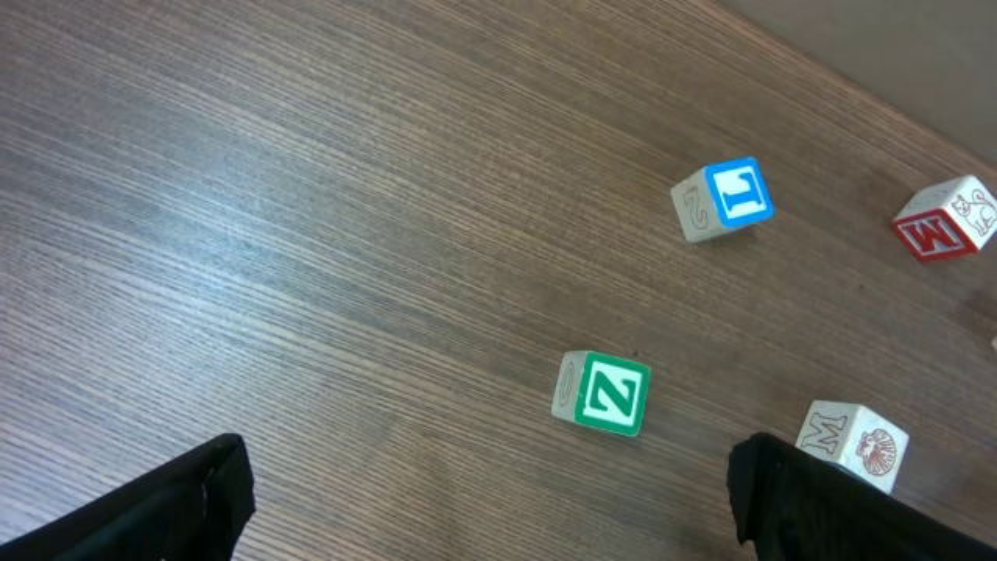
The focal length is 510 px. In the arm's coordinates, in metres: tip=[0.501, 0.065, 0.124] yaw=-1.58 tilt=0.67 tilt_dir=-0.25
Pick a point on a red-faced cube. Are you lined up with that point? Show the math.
Red-faced cube: at (943, 225)
Going straight down, the gripper lands at: (441, 414)
Error right in the image ≈ 0.261 m
Error up in the image ≈ 0.097 m
Image right, in the arm's axes = (cos(yaw), sin(yaw)) = (cos(-1.58), sin(-1.58)) = (-0.009, -1.000)
Image up, in the arm's axes = (-sin(yaw), cos(yaw)) = (1.000, -0.009)
Move = error right × image right + error up × image up = 0.261 × (-0.009, -1.000) + 0.097 × (1.000, -0.009) = (0.095, -0.262) m
Goal = tip + move = (0.501, 0.065) + (0.095, -0.262) = (0.596, -0.197) m
Length of the move = √(0.095² + (-0.262)²) = 0.279 m
Lined up (within 0.02 m)? 0.279 ≥ 0.02, so no
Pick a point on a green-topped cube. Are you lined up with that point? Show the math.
Green-topped cube: at (600, 395)
Going straight down, the gripper lands at: (441, 414)
Error right in the image ≈ 0.063 m
Error up in the image ≈ 0.009 m
Image right, in the arm's axes = (cos(yaw), sin(yaw)) = (cos(-1.58), sin(-1.58)) = (-0.009, -1.000)
Image up, in the arm's axes = (-sin(yaw), cos(yaw)) = (1.000, -0.009)
Move = error right × image right + error up × image up = 0.063 × (-0.009, -1.000) + 0.009 × (1.000, -0.009) = (0.008, -0.063) m
Goal = tip + move = (0.501, 0.065) + (0.008, -0.063) = (0.509, 0.002) m
Length of the move = √(0.008² + (-0.063)²) = 0.064 m
Lined up (within 0.02 m)? 0.064 ≥ 0.02, so no
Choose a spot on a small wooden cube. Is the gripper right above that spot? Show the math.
Small wooden cube: at (846, 437)
Going straight down, the gripper lands at: (441, 414)
Error right in the image ≈ 0.184 m
Error up in the image ≈ -0.010 m
Image right, in the arm's axes = (cos(yaw), sin(yaw)) = (cos(-1.58), sin(-1.58)) = (-0.009, -1.000)
Image up, in the arm's axes = (-sin(yaw), cos(yaw)) = (1.000, -0.009)
Move = error right × image right + error up × image up = 0.184 × (-0.009, -1.000) + (-0.010) × (1.000, -0.009) = (-0.012, -0.184) m
Goal = tip + move = (0.501, 0.065) + (-0.012, -0.184) = (0.489, -0.119) m
Length of the move = √((-0.012)² + (-0.184)²) = 0.184 m
Lined up (within 0.02 m)? 0.184 ≥ 0.02, so no
